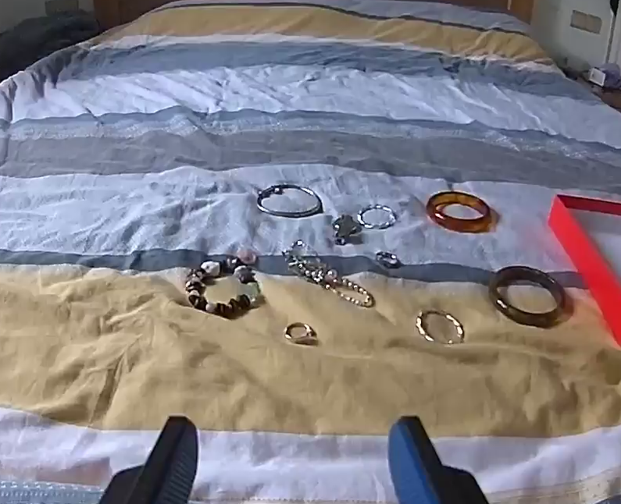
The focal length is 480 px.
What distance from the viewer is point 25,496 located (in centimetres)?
20.5

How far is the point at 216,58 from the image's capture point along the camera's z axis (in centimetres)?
115.6

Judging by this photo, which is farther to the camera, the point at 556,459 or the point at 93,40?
the point at 93,40

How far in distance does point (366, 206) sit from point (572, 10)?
6.654ft

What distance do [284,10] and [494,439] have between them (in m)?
1.523

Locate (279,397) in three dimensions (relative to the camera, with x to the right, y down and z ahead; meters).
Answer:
(-0.020, 0.095, 0.303)

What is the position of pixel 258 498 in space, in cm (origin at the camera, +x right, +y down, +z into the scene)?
(-2.9, 13.6, 23.9)

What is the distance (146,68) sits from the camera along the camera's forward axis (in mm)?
1110

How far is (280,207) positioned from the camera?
1.681 feet

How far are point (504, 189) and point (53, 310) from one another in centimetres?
52.2

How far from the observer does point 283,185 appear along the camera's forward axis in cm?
55.3

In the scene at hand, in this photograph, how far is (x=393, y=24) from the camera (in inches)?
57.96

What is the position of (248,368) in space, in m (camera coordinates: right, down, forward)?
(-0.043, 0.080, 0.322)

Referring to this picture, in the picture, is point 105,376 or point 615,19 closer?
point 105,376

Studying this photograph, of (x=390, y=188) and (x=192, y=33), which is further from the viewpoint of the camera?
(x=192, y=33)

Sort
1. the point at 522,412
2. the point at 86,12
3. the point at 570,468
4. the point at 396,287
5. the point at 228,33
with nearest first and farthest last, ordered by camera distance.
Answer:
the point at 570,468
the point at 522,412
the point at 396,287
the point at 228,33
the point at 86,12

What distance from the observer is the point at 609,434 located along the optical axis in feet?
0.901

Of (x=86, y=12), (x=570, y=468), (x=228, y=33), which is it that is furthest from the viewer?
(x=86, y=12)

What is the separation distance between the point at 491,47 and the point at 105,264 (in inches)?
58.33

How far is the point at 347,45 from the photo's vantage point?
4.314 ft

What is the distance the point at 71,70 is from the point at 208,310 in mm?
1126

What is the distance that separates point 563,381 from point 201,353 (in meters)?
0.275

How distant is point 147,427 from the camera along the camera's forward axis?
11.05 inches
